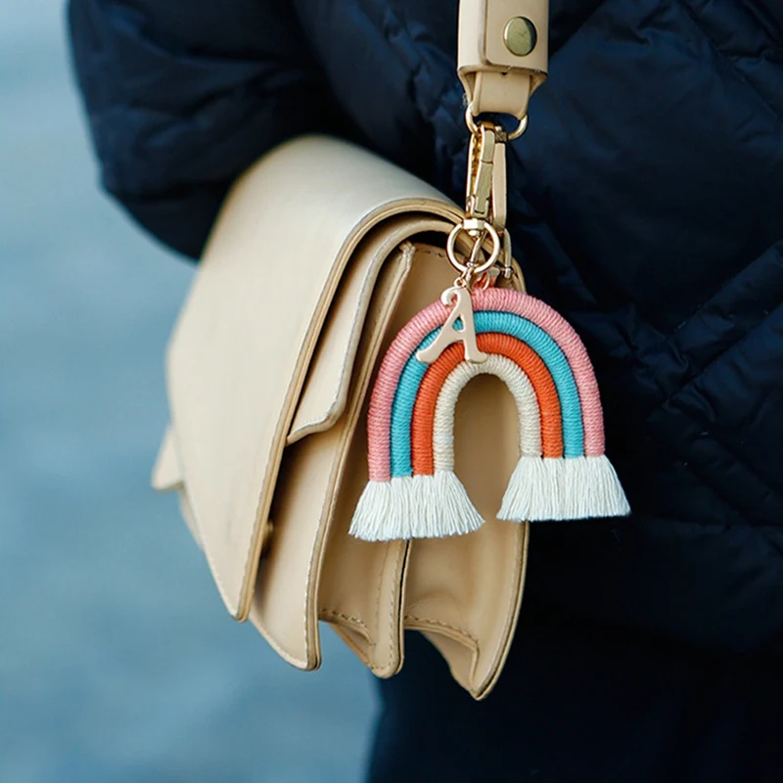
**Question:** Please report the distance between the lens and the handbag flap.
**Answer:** 60 cm

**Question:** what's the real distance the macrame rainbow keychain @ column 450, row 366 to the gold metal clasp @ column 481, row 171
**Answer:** 6 cm

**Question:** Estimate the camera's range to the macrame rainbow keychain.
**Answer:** 52 cm

